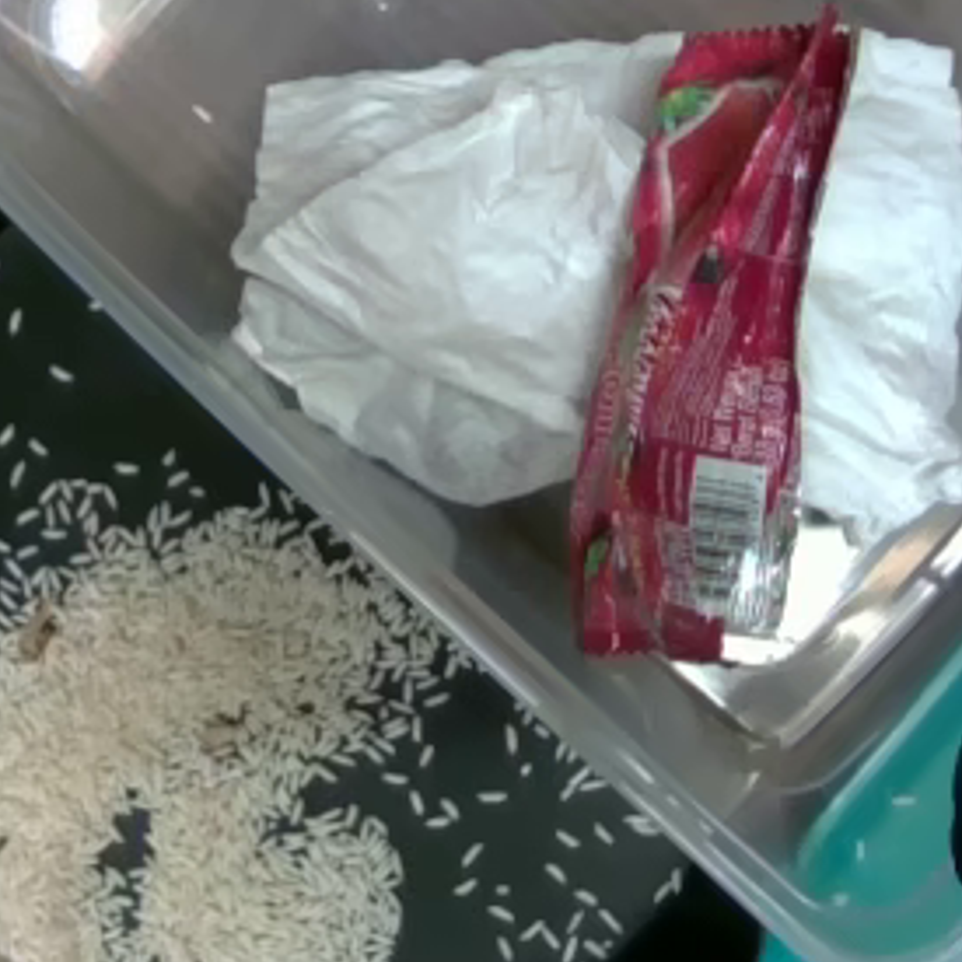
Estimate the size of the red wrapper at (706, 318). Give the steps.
Real size ≈ 12.5 cm
Endpoints: (668, 651), (740, 32)
Size in the image = √((740 - 668)² + (651 - 32)²) = 623 px
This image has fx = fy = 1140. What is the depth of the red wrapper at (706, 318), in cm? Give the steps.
Distance from the camera = focal length × real size / size in the image = 1140 × 12.5 / 623 = 22.9 cm
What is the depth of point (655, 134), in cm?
24.1
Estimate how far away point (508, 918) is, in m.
0.284
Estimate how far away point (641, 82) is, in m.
0.257
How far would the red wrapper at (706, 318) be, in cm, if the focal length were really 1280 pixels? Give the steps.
Distance from the camera = focal length × real size / size in the image = 1280 × 12.5 / 623 = 25.7 cm
